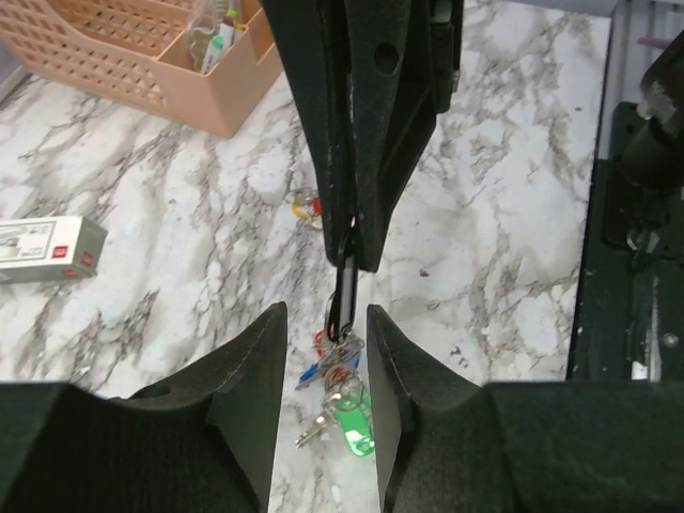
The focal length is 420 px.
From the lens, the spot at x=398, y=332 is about 11.3 centimetres away.
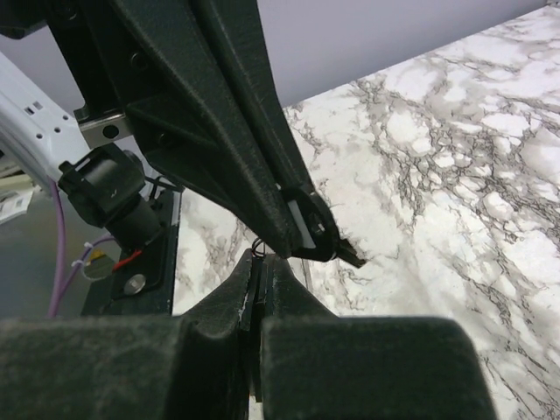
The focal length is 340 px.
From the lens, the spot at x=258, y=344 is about 4.2 centimetres away.
